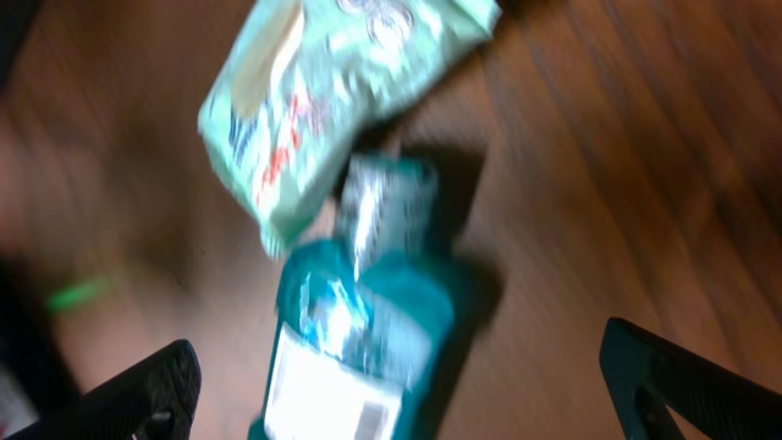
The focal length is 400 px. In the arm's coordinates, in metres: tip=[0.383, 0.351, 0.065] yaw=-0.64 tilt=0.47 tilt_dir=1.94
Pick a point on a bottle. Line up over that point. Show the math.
Bottle: pixel (364, 301)
Spot straight below the gripper: (443, 294)
Error right in the image: about -0.025 m
Error up in the image: about -0.003 m
Image right, in the arm's axes = (cos(yaw), sin(yaw)) = (cos(-0.64), sin(-0.64)) = (0.802, -0.597)
Image up, in the arm's axes = (-sin(yaw), cos(yaw)) = (0.597, 0.802)
Move = error right * image right + error up * image up = -0.025 * (0.802, -0.597) + (-0.003) * (0.597, 0.802) = (-0.022, 0.013) m
Goal = tip + move = (0.383, 0.351) + (-0.022, 0.013) = (0.361, 0.364) m
Distance to move = sqrt((-0.022)^2 + 0.013^2) = 0.026 m
Lined up before moving (within 0.02 m)? 0.026 >= 0.02, so no
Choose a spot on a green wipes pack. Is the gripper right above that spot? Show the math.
Green wipes pack: pixel (335, 61)
Spot straight below the gripper: (443, 294)
Error right in the image: about -0.034 m
Error up in the image: about 0.078 m
Image right, in the arm's axes = (cos(yaw), sin(yaw)) = (cos(-0.64), sin(-0.64)) = (0.802, -0.597)
Image up, in the arm's axes = (-sin(yaw), cos(yaw)) = (0.597, 0.802)
Move = error right * image right + error up * image up = -0.034 * (0.802, -0.597) + 0.078 * (0.597, 0.802) = (0.019, 0.083) m
Goal = tip + move = (0.383, 0.351) + (0.019, 0.083) = (0.402, 0.434) m
Distance to move = sqrt(0.019^2 + 0.083^2) = 0.085 m
Lined up (within 0.02 m)? 0.085 >= 0.02, so no
